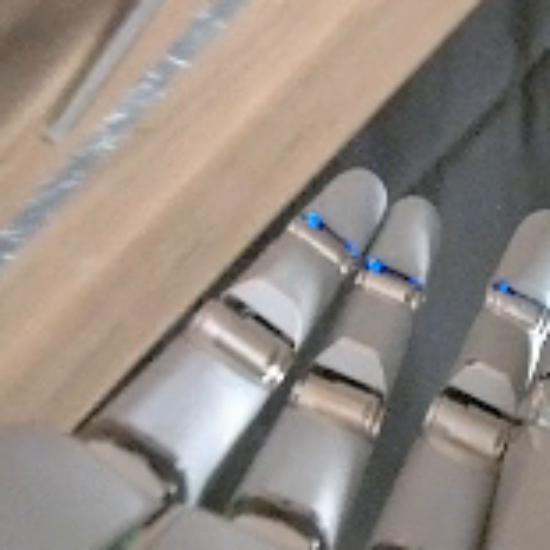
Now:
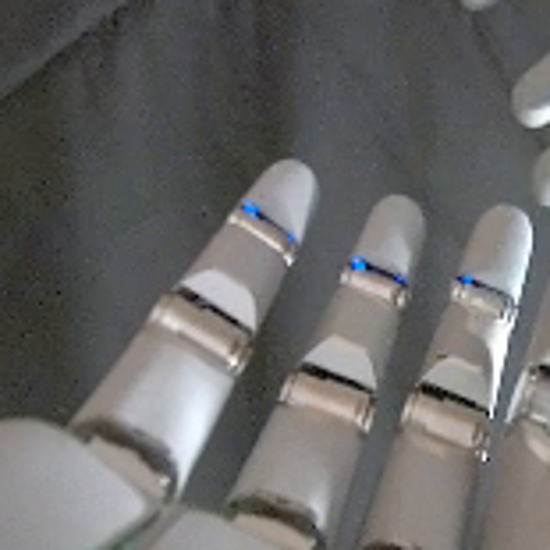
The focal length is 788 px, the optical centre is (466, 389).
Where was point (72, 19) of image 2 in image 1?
[402, 174]
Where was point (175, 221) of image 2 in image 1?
hidden
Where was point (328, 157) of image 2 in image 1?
out of view
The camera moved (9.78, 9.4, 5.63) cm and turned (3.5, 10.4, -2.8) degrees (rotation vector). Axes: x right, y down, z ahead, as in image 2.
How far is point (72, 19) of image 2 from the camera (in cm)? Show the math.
In image 1: (402, 174)
Lens distortion: small, but non-square pixels can throw off triangulation
Depth ≈ 45.6 cm
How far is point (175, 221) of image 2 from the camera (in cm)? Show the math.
In image 1: hidden, so can't triangulate
Depth ≈ 48.0 cm
